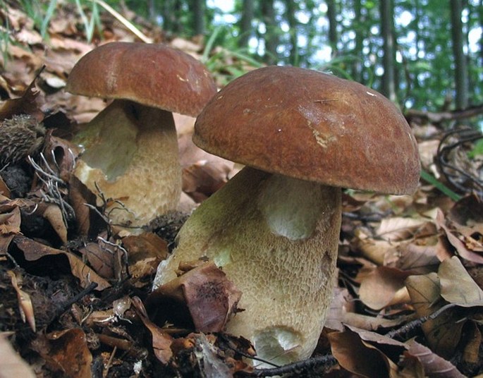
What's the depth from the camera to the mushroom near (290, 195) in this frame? Approximately 13.4 inches.
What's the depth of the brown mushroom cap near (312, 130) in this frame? Approximately 11.6 inches.
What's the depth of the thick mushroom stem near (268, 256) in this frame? Approximately 13.4 inches.
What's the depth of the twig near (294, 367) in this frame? Approximately 12.8 inches.
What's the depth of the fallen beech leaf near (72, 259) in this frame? Approximately 13.3 inches.
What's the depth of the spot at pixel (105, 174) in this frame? Approximately 16.5 inches.
